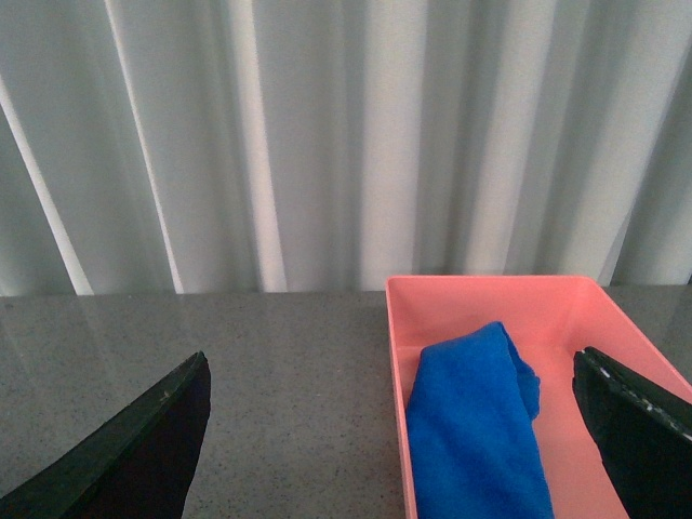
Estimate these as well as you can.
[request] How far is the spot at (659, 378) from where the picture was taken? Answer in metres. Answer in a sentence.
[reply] Along the camera's viewing axis, the spot at (659, 378) is 0.382 metres out.
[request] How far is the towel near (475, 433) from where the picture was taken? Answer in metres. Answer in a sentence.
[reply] Along the camera's viewing axis, the towel near (475, 433) is 0.388 metres out.
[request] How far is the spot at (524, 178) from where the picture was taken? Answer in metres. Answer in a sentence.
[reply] Along the camera's viewing axis, the spot at (524, 178) is 0.579 metres out.
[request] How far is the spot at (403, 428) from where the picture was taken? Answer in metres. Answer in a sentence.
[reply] Along the camera's viewing axis, the spot at (403, 428) is 0.314 metres out.
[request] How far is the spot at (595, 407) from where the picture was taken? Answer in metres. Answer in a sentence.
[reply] Along the camera's viewing axis, the spot at (595, 407) is 0.092 metres out.
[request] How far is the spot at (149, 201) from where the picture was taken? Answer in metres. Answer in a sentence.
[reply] Along the camera's viewing axis, the spot at (149, 201) is 0.613 metres out.
